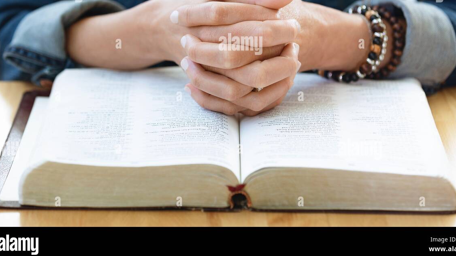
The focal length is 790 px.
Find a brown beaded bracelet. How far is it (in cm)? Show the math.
Location: (375, 46)
Edges: (349, 82), (394, 15)
Apparent span = sqrt((394 - 349)^2 + (82 - 15)^2) = 81 px
Physical span: about 6.4 cm
Depth = focal length * physical span / apparent span = 790 * 6.4 / 81 = 62.4 cm
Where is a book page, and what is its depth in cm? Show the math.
Location: (346, 129)
Edges: (240, 130), (435, 129)
Apparent span = sqrt((435 - 240)^2 + (130 - 129)^2) = 195 px
Physical span: about 13.5 cm
Depth = focal length * physical span / apparent span = 790 * 13.5 / 195 = 54.7 cm
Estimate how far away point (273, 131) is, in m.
0.544
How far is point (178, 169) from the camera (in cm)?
51.1
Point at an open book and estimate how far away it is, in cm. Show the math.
Location: (227, 149)
Edges: (22, 143), (442, 152)
Apparent span = sqrt((442 - 22)^2 + (152 - 143)^2) = 420 px
Physical span: about 28.0 cm
Depth = focal length * physical span / apparent span = 790 * 28.0 / 420 = 52.7 cm
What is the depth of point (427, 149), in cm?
53.0
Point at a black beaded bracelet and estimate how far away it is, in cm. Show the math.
Location: (373, 52)
Edges: (349, 82), (380, 15)
Apparent span = sqrt((380 - 349)^2 + (82 - 15)^2) = 74 px
Physical span: about 5.8 cm
Depth = focal length * physical span / apparent span = 790 * 5.8 / 74 = 61.9 cm
